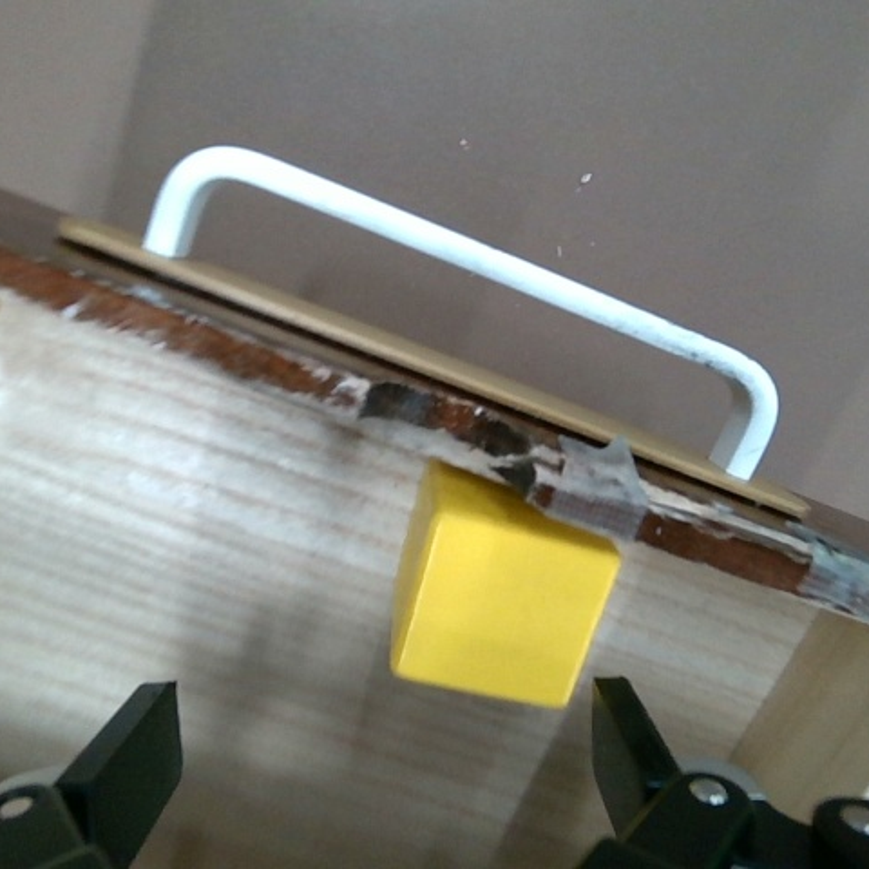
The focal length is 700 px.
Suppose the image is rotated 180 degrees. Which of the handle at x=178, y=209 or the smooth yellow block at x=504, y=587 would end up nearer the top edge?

the smooth yellow block

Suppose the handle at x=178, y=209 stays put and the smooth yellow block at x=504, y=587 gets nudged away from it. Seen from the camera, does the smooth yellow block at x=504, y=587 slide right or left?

right

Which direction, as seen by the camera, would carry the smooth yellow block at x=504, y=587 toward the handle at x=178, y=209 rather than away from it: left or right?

left

